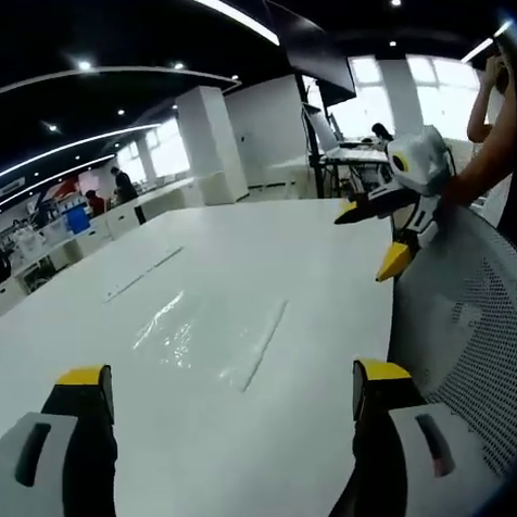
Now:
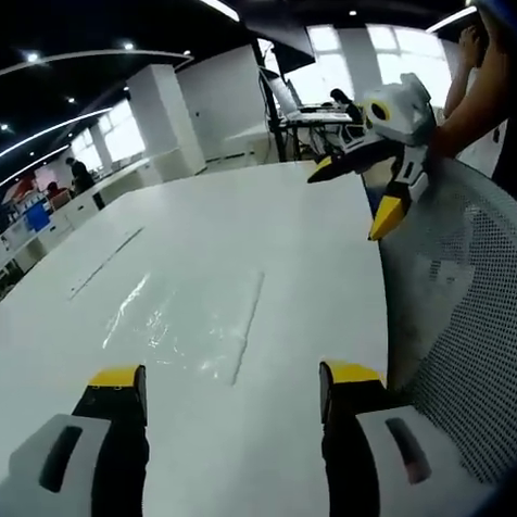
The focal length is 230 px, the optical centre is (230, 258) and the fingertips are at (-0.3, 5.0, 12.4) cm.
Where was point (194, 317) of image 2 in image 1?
[220, 333]
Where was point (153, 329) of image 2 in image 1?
[181, 339]
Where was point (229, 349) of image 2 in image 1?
[246, 362]
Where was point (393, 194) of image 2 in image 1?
[401, 241]
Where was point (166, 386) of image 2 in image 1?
[185, 387]
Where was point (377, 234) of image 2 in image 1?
[384, 275]
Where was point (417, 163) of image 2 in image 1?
[429, 212]
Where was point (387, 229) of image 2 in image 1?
[393, 272]
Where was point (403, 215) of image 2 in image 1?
[410, 260]
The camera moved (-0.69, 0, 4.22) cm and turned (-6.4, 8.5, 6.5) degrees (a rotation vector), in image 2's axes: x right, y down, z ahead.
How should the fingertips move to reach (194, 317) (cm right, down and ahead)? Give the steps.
Same point in image 1: (220, 333)
Lens distortion: small
With the camera's turn undone = (220, 333) rotated by (6.4, -8.5, -6.5) degrees = (193, 309)
Shift in y = 309 - 317 = -8 px, too small to triangulate
Depth ≈ 29.7 cm
Right of the camera ≈ -4.7 cm
Down from the camera ≈ 7.9 cm
From the fingertips = (right, down, depth) - fingertips = (-4.7, 7.9, 29.7) - (-0.3, 5.0, 12.4) = (-4.4, 2.9, 17.3) cm
If I closed now, would that point be between the fingertips? no
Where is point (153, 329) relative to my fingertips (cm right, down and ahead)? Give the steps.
Same point in image 1: (181, 339)
Lens distortion: small
With the camera's turn undone = (181, 339) rotated by (6.4, -8.5, -6.5) degrees = (155, 321)
Shift in y = 321 - 329 = -8 px, too small to triangulate
Depth ≈ 29.8 cm
Right of the camera ≈ -10.7 cm
Down from the camera ≈ 10.0 cm
From the fingertips = (right, down, depth) - fingertips = (-10.7, 10.0, 29.8) - (-0.3, 5.0, 12.4) = (-10.4, 5.0, 17.4) cm
If I closed now, would that point be between the fingertips? no
